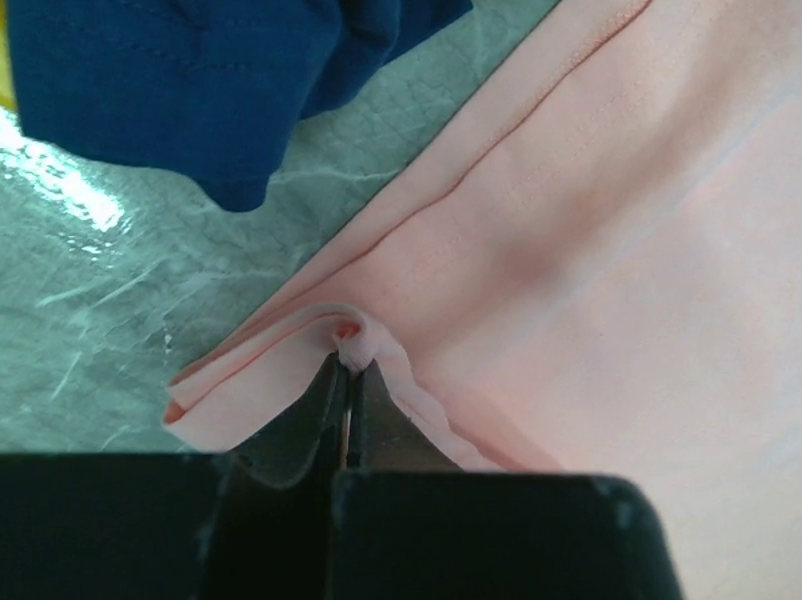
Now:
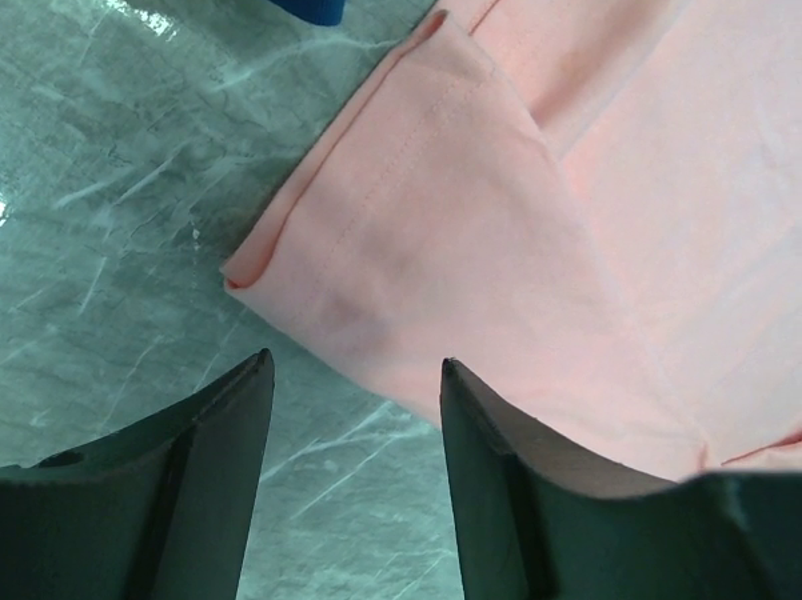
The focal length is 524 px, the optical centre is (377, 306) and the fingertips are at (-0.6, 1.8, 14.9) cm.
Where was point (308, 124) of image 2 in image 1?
[288, 248]
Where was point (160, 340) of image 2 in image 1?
[126, 429]
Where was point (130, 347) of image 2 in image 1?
[97, 432]
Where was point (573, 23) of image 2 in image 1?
[592, 161]
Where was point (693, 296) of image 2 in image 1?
[731, 444]
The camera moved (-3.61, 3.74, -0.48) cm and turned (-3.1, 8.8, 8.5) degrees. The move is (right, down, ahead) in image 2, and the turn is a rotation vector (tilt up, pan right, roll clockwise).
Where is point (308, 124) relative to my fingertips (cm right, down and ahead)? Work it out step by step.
In image 1: (288, 248)
Lens distortion: small
Corrected for the turn = (288, 248) rotated by (3.1, -8.8, -8.5) degrees = (191, 237)
Disparity in x = 191 − 308 = -117 px
Pixels from centre = 191 − 377 = -186 px
Depth = (focal length × move right − pixels from centre × move ahead) ÷ disparity = (524 × (-3.61) − (-186) × (-0.48)) ÷ (-117) = (-1891.64 − 89.28) ÷ (-117) = -1980.92 ÷ (-117) = 16.9 cm
Right of the camera = (x − centre x) × depth ÷ focal length = (308 − 377) × 16.9 ÷ 524 = -2.2 cm
Down from the camera = (y − centre y) × depth ÷ focal length = (124 − 306) × 16.9 ÷ 524 = -5.9 cm
Offset = (right, down, depth) − fingertips = (-2.2, -5.9, 16.9) − (-0.6, 1.8, 14.9) = (-1.6, -7.7, 2.0) cm
Between the fingers? no
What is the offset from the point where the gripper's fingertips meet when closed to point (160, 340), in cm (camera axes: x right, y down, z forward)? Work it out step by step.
In image 1: (126, 429)
Lens distortion: small
Corrected for the turn = (126, 429) rotated by (3.1, -8.8, -8.5) degrees = (44, 453)
Disparity in x = 44 − 160 = -116 px
Pixels from centre = 44 − 377 = -333 px
Depth = (focal length × move right − pixels from centre × move ahead) ÷ disparity = (524 × (-3.61) − (-333) × (-0.48)) ÷ (-116) = (-1891.64 − 159.84) ÷ (-116) = -2051.48 ÷ (-116) = 17.7 cm
Right of the camera = (x − centre x) × depth ÷ focal length = (160 − 377) × 17.7 ÷ 524 = -7.3 cm
Down from the camera = (y − centre y) × depth ÷ focal length = (340 − 306) × 17.7 ÷ 524 = 1.1 cm
Offset = (right, down, depth) − fingertips = (-7.3, 1.1, 17.7) − (-0.6, 1.8, 14.9) = (-6.7, -0.7, 2.8) cm
Between the fingers? no
